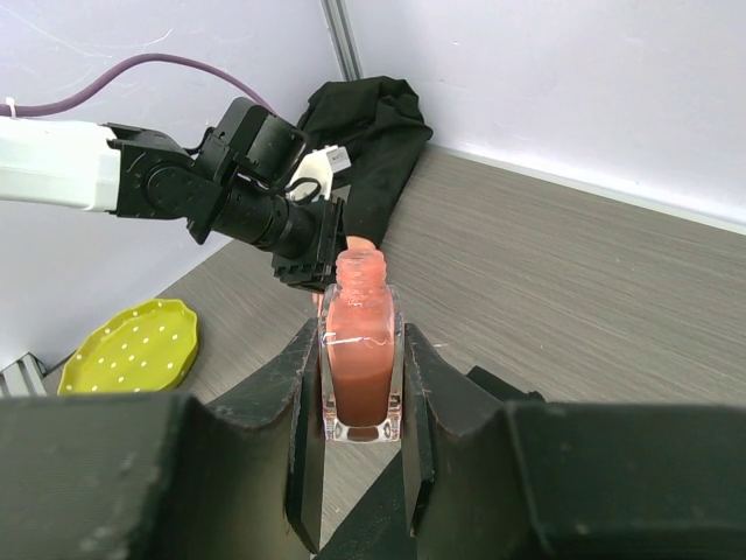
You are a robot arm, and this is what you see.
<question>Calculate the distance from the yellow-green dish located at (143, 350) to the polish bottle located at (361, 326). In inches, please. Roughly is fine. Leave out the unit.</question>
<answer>24</answer>
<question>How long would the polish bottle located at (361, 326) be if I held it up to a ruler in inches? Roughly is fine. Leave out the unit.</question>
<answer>2</answer>
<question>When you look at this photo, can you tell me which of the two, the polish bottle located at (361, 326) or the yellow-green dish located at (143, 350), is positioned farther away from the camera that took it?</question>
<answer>yellow-green dish</answer>
